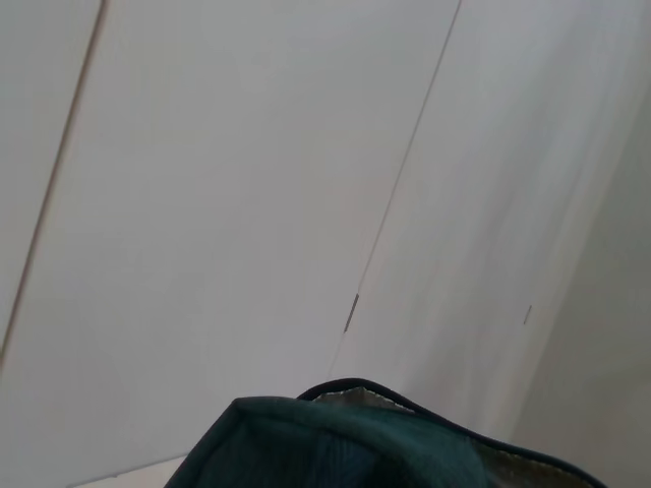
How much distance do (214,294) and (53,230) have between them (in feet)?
0.465

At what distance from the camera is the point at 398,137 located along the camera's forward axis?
1.892 feet

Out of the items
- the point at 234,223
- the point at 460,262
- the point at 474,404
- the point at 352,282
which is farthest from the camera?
the point at 474,404

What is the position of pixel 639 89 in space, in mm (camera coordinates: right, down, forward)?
(675, -331, 1320)

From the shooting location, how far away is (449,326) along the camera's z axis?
858mm

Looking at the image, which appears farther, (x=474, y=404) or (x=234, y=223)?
(x=474, y=404)

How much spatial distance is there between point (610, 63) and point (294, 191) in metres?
0.828

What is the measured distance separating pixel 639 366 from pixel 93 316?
1.298 metres

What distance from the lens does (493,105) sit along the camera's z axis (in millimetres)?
727

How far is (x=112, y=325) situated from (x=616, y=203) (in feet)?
4.294

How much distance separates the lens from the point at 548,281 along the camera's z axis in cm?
123.7

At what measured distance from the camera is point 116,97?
327 mm

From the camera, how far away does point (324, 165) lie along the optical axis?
0.500 metres

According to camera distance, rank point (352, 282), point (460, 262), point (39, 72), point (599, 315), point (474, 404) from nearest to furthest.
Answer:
point (39, 72), point (352, 282), point (460, 262), point (474, 404), point (599, 315)

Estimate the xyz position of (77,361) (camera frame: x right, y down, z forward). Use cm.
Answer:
(-14.2, 6.8, 36.8)

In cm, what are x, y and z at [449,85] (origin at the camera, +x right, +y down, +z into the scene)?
(13.0, -16.1, 62.3)

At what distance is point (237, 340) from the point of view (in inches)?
19.11

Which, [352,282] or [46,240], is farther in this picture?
[352,282]

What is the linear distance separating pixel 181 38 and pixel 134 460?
0.288 metres

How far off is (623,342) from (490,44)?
95.1cm

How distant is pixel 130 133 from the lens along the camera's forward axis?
342mm

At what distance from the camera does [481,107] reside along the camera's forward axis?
0.701 m
